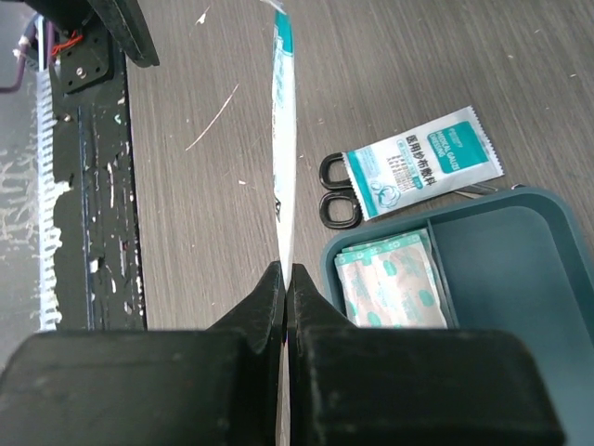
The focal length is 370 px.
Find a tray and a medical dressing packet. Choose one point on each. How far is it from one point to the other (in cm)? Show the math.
Tray: at (514, 264), depth ~ 24.0 cm
Medical dressing packet: at (446, 155), depth ~ 26.2 cm
Gap in the image plane ~ 8.4 cm
Depth gap = 26.2 - 24.0 = 2.2 cm
Distance = sqrt(gap in the image plane**2 + depth gap**2) = sqrt(8.4**2 + 2.2**2) = 8.7 cm
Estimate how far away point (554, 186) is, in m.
0.242
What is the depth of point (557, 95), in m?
0.251
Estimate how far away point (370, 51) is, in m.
0.304
